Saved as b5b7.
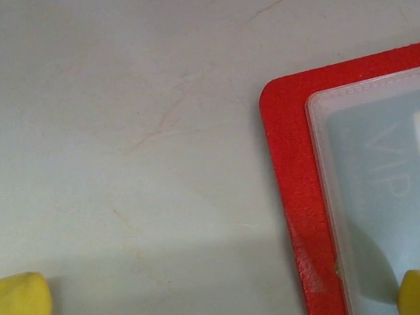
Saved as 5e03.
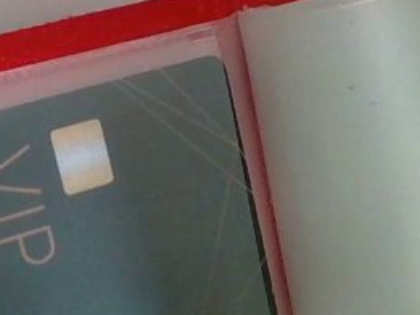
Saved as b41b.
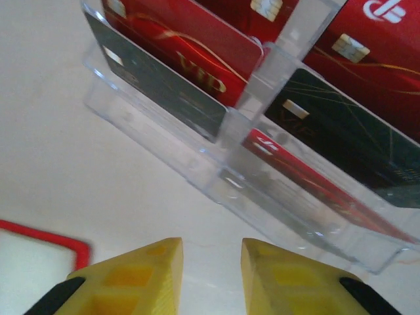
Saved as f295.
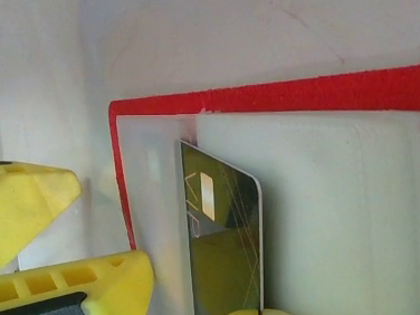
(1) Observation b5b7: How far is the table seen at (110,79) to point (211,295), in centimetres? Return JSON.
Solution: {"value_cm": 6.7}
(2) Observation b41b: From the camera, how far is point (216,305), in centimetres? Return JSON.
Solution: {"value_cm": 19.9}
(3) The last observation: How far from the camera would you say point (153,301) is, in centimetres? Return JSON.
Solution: {"value_cm": 17.2}
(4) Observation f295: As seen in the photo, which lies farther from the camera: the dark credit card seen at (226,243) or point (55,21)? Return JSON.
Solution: {"value": "point (55,21)"}
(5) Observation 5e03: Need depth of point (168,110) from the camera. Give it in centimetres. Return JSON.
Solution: {"value_cm": 10.7}
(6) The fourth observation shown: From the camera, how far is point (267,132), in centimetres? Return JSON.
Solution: {"value_cm": 9.3}
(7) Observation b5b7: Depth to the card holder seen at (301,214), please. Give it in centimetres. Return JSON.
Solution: {"value_cm": 9.6}
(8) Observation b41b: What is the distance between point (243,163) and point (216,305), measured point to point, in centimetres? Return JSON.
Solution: {"value_cm": 11.2}
